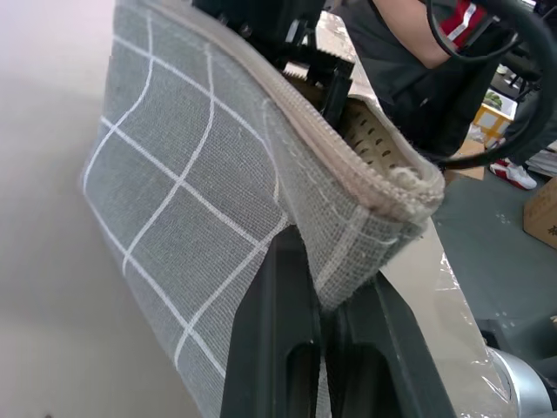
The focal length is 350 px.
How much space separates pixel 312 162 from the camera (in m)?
0.066

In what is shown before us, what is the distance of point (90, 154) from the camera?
0.558 feet

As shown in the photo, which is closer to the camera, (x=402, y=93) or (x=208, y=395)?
(x=208, y=395)

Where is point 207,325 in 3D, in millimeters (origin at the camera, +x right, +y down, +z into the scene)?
(-22, 36, 106)

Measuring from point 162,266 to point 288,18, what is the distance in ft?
0.336

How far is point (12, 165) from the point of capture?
6.22 inches

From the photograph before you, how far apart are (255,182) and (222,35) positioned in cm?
5.3

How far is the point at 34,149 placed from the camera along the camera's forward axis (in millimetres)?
168

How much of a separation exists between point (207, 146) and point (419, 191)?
3.19 inches

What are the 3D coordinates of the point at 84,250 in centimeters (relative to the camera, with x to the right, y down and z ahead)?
(-7.9, 1.7, 13.9)

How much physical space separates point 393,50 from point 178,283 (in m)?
0.862

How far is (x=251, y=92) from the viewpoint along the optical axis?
0.332ft

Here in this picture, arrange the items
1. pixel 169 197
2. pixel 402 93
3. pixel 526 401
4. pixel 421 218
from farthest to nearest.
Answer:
pixel 402 93 → pixel 526 401 → pixel 169 197 → pixel 421 218

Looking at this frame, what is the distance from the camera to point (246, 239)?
0.349 feet

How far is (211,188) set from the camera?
0.390 feet

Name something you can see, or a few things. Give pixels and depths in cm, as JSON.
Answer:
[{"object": "grey plaid pouch", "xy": [200, 227], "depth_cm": 11.8}]

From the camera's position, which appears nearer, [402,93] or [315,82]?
[315,82]

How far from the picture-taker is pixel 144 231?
13.4 cm
